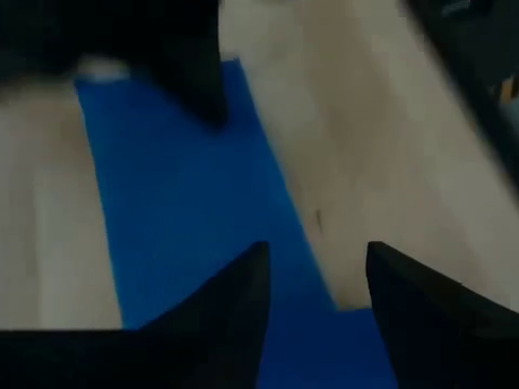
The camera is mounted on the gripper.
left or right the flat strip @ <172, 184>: Left
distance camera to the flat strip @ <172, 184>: 20.0 centimetres
